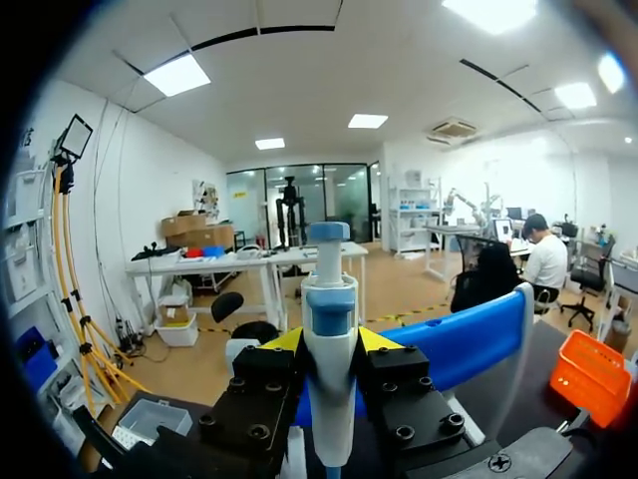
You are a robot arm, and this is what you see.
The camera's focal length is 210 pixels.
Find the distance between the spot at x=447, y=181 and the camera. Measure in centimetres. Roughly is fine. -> About 450 centimetres
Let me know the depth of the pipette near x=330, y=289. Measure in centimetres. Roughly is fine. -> About 8 centimetres
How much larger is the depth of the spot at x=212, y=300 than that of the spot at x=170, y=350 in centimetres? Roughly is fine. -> About 114 centimetres
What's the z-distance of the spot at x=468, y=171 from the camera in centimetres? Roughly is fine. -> About 449 centimetres
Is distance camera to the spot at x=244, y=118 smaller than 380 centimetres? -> Yes
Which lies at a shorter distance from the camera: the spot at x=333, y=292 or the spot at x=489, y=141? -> The spot at x=333, y=292
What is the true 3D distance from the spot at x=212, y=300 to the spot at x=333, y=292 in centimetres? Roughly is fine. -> About 301 centimetres
